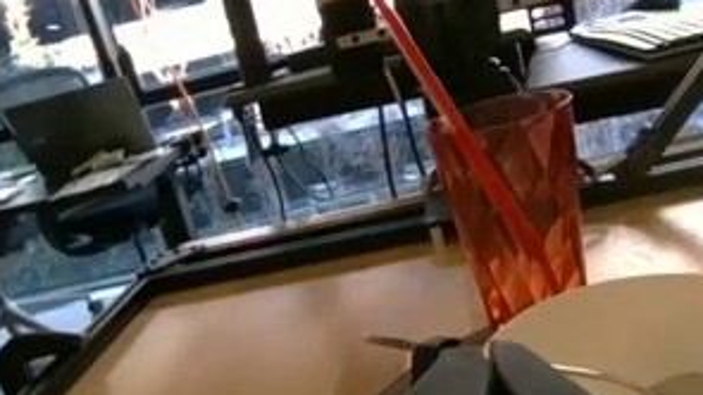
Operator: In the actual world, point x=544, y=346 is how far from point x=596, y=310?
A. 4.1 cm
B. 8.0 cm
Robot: A
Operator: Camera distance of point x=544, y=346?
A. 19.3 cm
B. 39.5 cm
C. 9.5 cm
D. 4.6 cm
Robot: B
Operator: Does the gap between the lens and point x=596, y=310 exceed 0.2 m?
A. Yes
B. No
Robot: A
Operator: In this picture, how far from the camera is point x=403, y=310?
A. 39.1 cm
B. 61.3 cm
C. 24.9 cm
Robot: B
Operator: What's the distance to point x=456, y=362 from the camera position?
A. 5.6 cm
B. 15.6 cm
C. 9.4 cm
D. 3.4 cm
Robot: C
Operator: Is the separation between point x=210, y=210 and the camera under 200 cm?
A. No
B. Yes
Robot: A
